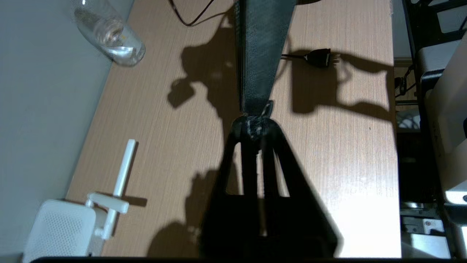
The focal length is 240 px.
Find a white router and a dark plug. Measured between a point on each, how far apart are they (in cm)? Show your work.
White router: at (58, 230), depth ≈ 32.1 cm
Dark plug: at (321, 58), depth ≈ 35.3 cm
Gap in the image plane ≈ 44.3 cm
Depth gap = 35.3 - 32.1 = 3.2 cm
Total distance = √(gap in the image plane² + depth gap²) = √(44.3² + 3.2²) = 44.4 cm
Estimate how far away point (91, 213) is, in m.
0.325
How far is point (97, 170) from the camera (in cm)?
38.1
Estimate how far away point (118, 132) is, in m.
0.397
